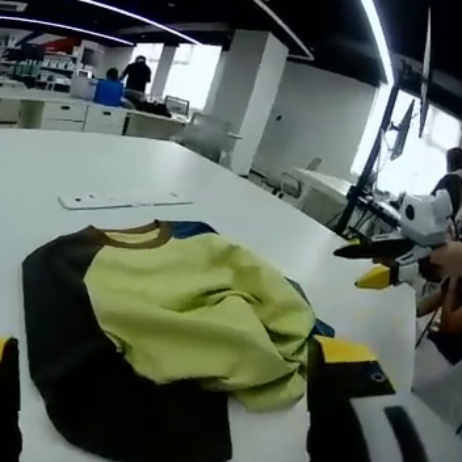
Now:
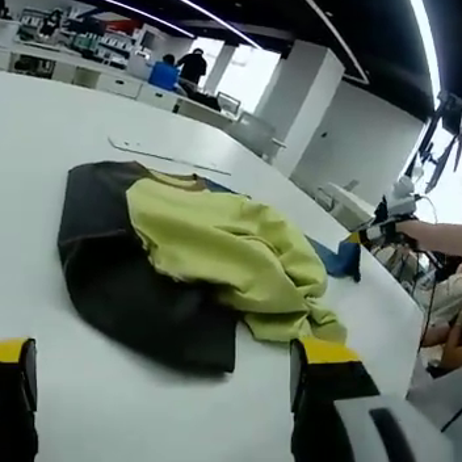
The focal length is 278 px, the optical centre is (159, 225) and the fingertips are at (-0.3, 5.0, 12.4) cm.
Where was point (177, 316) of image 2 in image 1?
[164, 418]
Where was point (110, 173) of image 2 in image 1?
[66, 255]
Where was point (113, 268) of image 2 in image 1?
[90, 382]
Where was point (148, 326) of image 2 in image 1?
[139, 440]
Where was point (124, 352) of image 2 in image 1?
out of view
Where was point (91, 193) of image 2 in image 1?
[50, 295]
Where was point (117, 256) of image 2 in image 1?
[92, 370]
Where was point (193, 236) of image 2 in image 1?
[166, 329]
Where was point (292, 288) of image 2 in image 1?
[278, 358]
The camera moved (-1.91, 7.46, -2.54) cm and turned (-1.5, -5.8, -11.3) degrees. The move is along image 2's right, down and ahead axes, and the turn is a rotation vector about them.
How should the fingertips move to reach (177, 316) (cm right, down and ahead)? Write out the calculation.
Same point in image 1: (164, 418)
Lens distortion: too large to triangulate
Depth by eye ≈ 19.8 cm
Right of the camera ≈ 1.4 cm
Down from the camera ≈ 6.8 cm
Offset = (right, down, depth) - fingertips = (1.4, 6.8, 19.8) - (-0.3, 5.0, 12.4) = (1.7, 1.8, 7.4) cm
Between the fingers? no
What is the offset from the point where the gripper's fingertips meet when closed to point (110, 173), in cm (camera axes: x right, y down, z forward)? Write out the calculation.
Same point in image 1: (66, 255)
Lens distortion: small
Without the rotation = (66, 255) rotated by (1.5, 5.8, 11.3) degrees = (93, 231)
Parallax in y = 231 - 173 = 58 px
Pixels from centre = 231 - 225 = 6 px
Depth = (focal length · move down - pixels from centre · move ahead) / parallax = (278 · 7.46 - 6 · (-2.54)) / 58 = (2073.88 - (-15.24)) / 58 = 2089.12 / 58 = 36.0 cm
Right of the camera ≈ -6.5 cm
Down from the camera ≈ -6.9 cm
Offset = (right, down, depth) - fingertips = (-6.5, -6.9, 36.0) - (-0.3, 5.0, 12.4) = (-6.2, -11.9, 23.6) cm
Between the fingers? no
